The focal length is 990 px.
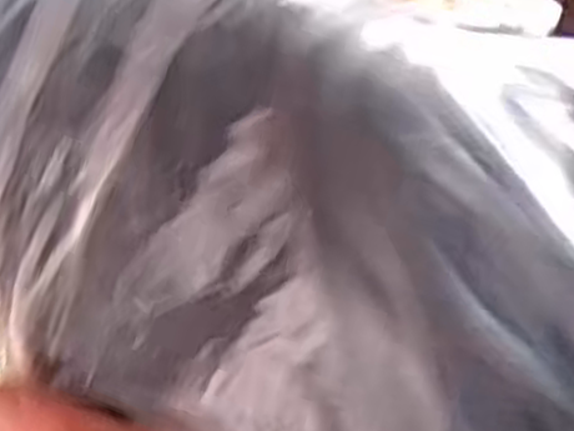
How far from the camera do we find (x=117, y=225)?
0.825 feet

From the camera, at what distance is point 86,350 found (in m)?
0.276

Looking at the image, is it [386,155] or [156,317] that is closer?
[386,155]

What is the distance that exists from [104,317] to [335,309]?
0.076m

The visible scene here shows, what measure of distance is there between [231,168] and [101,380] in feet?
0.268

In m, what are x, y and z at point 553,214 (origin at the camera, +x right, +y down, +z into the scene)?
(0.057, 0.000, 0.220)

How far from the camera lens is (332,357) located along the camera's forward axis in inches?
8.85

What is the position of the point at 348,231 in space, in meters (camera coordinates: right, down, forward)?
(0.013, 0.004, 0.220)

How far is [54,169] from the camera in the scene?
256mm

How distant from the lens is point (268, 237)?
8.91 inches

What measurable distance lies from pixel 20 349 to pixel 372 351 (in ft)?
0.372

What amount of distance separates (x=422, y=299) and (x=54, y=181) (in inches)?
4.01

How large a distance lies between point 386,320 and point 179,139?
2.56 inches

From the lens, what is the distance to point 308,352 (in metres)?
0.226

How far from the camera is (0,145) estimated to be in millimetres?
257

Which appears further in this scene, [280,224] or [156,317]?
[156,317]

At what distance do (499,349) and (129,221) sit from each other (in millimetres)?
95

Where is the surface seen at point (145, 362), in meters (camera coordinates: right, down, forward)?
(-0.037, 0.039, 0.257)

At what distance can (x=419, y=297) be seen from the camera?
220 mm

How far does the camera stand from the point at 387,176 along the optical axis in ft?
0.714
